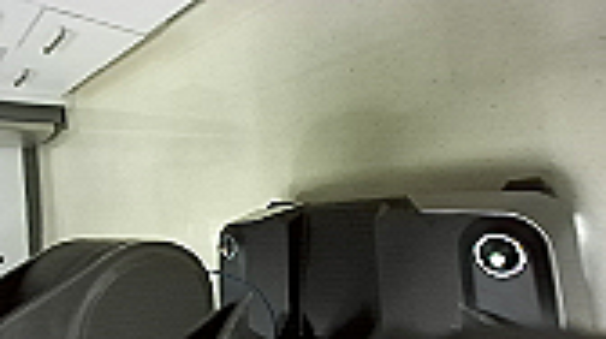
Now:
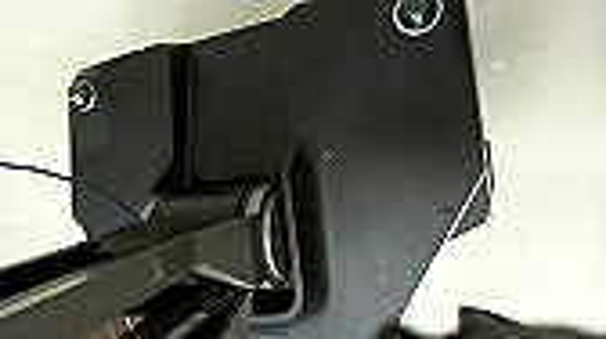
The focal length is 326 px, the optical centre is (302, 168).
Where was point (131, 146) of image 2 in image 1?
[259, 295]
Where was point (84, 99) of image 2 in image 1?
[229, 250]
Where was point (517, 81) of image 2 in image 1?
out of view
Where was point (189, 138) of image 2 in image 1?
[301, 296]
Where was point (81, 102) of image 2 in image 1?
[227, 252]
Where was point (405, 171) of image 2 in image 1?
out of view
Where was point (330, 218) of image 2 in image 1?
out of view
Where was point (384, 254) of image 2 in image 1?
out of view
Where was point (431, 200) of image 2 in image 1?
out of view
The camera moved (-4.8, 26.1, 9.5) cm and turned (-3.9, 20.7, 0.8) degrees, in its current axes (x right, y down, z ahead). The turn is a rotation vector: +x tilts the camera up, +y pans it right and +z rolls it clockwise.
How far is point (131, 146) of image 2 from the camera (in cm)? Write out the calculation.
In image 1: (259, 295)
Lens distortion: small
Without the rotation = (259, 295) rotated by (3.9, -20.7, -0.8) degrees = (132, 285)
Shift in y = 285 - 146 = 139 px
Pixels from centre = 285 - 168 = 117 px
Depth = (focal length * move down - pixels from centre * move ahead) / shift = (326 * 26.1 - 117 * 9.5) / 139 = (8508.6 - 1111.5) / 139 = 7397.1 / 139 = 53.2 cm
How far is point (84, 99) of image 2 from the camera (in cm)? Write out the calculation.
In image 1: (229, 250)
Lens distortion: small
Without the rotation = (229, 250) rotated by (3.9, -20.7, -0.8) degrees = (92, 240)
Shift in y = 240 - 99 = 141 px
Pixels from centre = 240 - 168 = 72 px
Depth = (focal length * move down - pixels from centre * move ahead) / shift = (326 * 26.1 - 72 * 9.5) / 141 = (8508.6 - 684) / 141 = 7824.6 / 141 = 55.5 cm
